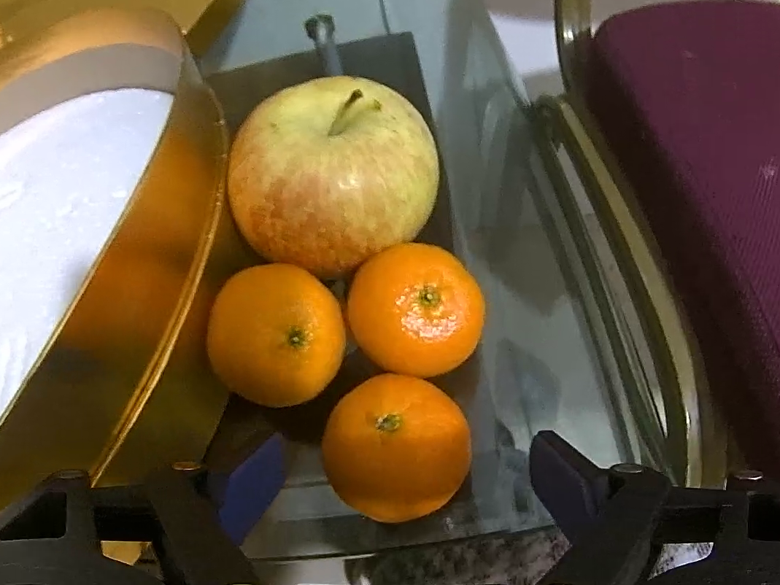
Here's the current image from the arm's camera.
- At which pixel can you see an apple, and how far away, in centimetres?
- (333, 175), 16.8 cm
